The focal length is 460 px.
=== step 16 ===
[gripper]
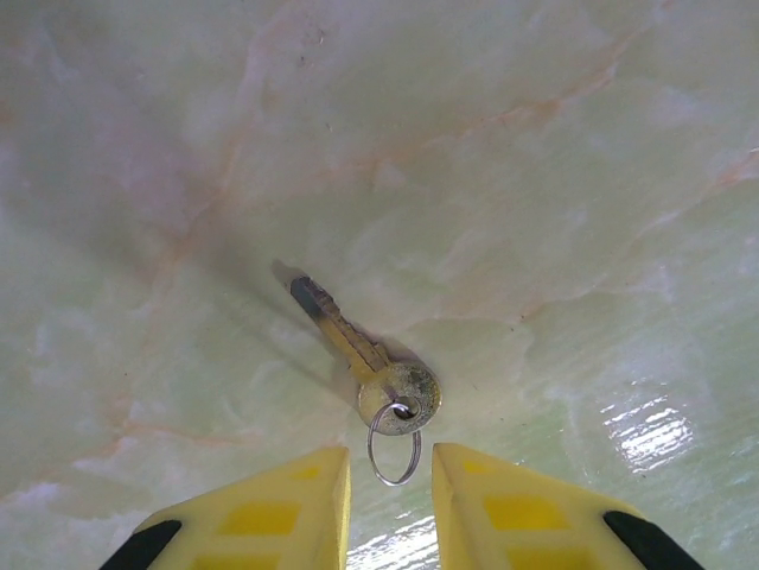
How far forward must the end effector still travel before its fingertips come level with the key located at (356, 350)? 0.8 in
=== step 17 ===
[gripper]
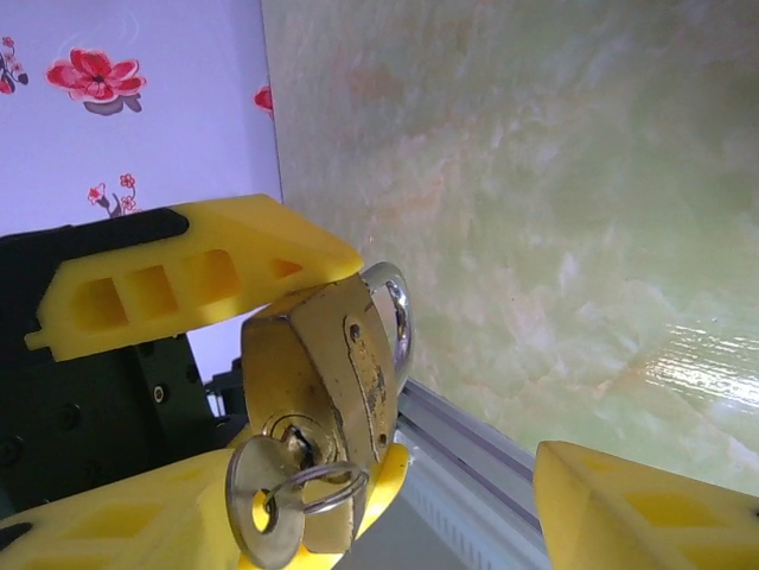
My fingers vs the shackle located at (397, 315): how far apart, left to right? 0.1 in to the right
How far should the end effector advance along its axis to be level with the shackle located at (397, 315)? 2.1 in
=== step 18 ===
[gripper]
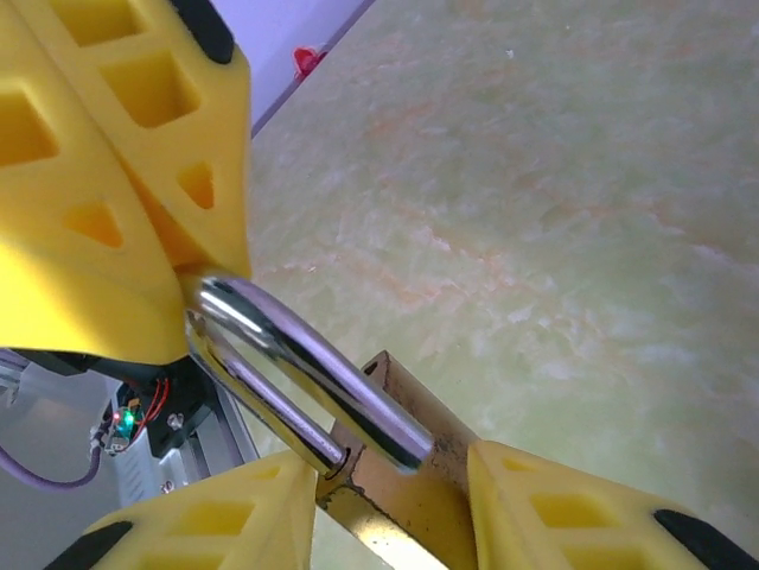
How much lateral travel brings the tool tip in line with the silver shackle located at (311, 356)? 0.4 in to the left
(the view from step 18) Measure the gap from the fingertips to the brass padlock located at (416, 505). 0.4 in
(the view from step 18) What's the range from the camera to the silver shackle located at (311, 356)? 2.2 in
